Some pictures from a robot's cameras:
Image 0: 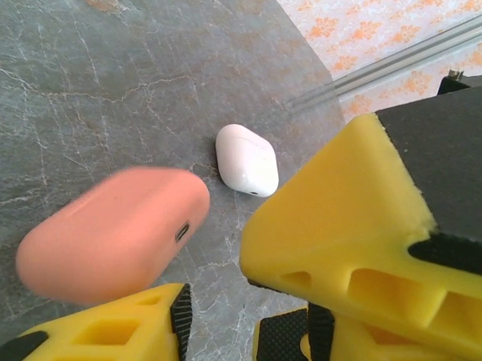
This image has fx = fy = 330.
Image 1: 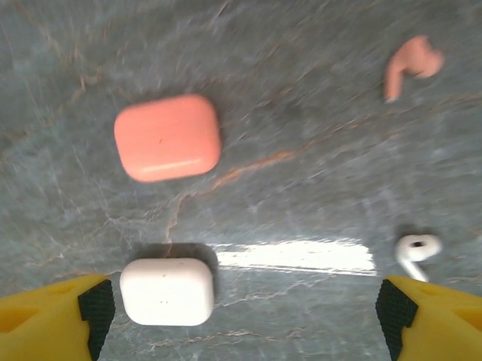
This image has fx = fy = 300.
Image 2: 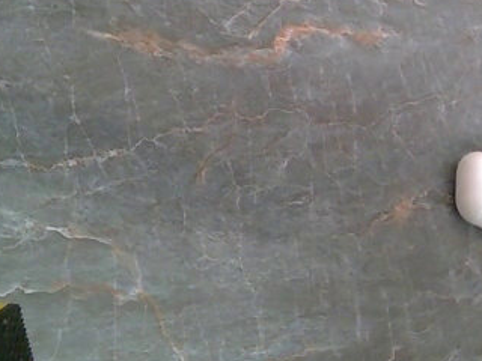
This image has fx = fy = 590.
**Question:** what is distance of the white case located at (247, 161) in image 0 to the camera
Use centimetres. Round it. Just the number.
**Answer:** 21

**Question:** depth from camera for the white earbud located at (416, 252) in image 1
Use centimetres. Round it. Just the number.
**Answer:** 17

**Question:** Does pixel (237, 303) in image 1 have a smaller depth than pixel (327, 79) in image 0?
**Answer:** yes

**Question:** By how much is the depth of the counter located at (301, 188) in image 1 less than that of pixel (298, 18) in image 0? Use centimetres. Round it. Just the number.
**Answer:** 37

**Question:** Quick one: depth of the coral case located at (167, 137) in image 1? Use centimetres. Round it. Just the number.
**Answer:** 16

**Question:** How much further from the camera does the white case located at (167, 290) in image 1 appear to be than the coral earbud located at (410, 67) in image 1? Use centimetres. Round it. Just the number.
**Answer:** 3

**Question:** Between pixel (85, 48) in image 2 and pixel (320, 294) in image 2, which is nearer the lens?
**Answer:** pixel (85, 48) in image 2

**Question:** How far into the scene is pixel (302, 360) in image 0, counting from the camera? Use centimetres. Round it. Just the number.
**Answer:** 10

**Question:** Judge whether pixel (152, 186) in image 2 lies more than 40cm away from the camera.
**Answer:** no

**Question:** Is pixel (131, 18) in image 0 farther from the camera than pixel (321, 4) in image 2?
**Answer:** no

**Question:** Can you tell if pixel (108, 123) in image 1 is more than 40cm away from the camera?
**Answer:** no

